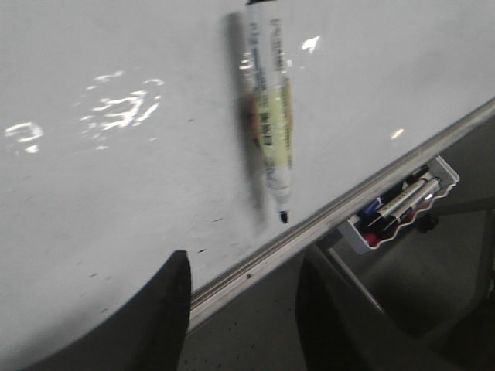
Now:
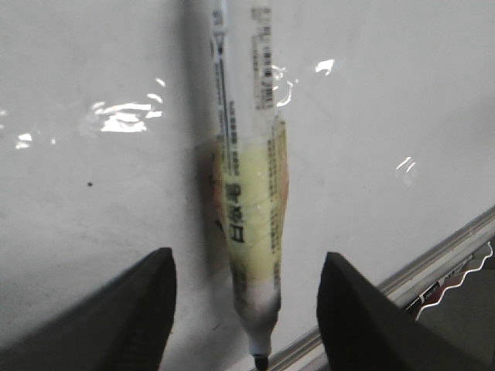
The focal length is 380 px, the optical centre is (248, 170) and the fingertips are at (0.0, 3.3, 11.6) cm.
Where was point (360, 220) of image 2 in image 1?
[338, 143]
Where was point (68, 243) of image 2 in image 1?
[181, 152]
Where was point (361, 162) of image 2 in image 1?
[336, 104]
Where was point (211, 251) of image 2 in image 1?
[251, 160]
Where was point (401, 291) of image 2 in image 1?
[370, 191]
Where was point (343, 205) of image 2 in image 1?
[326, 133]
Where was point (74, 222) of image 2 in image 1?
[183, 141]
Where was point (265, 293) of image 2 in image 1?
[284, 172]
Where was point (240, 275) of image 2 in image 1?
[270, 164]
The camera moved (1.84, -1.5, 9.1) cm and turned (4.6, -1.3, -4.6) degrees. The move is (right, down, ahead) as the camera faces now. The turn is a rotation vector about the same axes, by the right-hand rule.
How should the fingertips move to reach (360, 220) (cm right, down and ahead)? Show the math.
Match in image 1: (338, 143)
Lens distortion: small
Without the rotation = (338, 143) rotated by (-4.6, 1.3, 4.6) degrees = (348, 181)
Parallax in y = 181 - 220 = -39 px
Pixels from centre = 181 - 170 = 11 px
Depth = (focal length * move down - pixels from centre * move ahead) / parallax = (380 * (-1.5) - 11 * 9.1) / (-39) = (-570 - 100.1) / (-39) = -670.1 / (-39) = 17.2 cm
Right of the camera = (x - centre x) * depth / focal length = (360 - 248) * 17.2 / 380 = 5.1 cm
Down from the camera = (y - centre y) * depth / focal length = (220 - 170) * 17.2 / 380 = 2.3 cm
Offset = (right, down, depth) - fingertips = (5.1, 2.3, 17.2) - (0.0, 3.3, 11.6) = (5.1, -1.0, 5.6) cm
Between the fingers? no
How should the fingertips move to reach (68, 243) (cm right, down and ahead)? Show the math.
Match in image 1: (181, 152)
Lens distortion: small
Without the rotation = (181, 152) rotated by (-4.6, 1.3, 4.6) degrees = (190, 178)
Parallax in x = 190 - 68 = 122 px
Pixels from centre = 190 - 248 = -58 px
Depth = (focal length * move right - pixels from centre * move ahead) / parallax = (380 * 1.84 - (-58) * 9.1) / 122 = (699.2 - (-527.8)) / 122 = 1227 / 122 = 10.1 cm
Right of the camera = (x - centre x) * depth / focal length = (68 - 248) * 10.1 / 380 = -4.8 cm
Down from the camera = (y - centre y) * depth / focal length = (243 - 170) * 10.1 / 380 = 1.9 cm
Offset = (right, down, depth) - fingertips = (-4.8, 1.9, 10.1) - (0.0, 3.3, 11.6) = (-4.8, -1.4, -1.5) cm
Between the fingers? maybe
